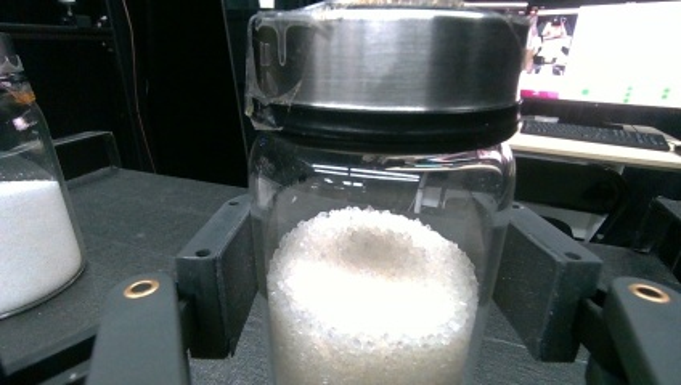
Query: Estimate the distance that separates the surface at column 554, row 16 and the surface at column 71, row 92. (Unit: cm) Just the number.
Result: 190.8
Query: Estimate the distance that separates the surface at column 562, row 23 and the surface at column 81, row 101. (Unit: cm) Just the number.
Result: 191.8
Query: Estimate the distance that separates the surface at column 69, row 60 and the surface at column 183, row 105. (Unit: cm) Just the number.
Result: 34.6
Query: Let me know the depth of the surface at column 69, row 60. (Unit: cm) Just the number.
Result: 107.2
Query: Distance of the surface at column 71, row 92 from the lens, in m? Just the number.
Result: 1.106
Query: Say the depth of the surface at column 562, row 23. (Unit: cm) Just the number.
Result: 151.7
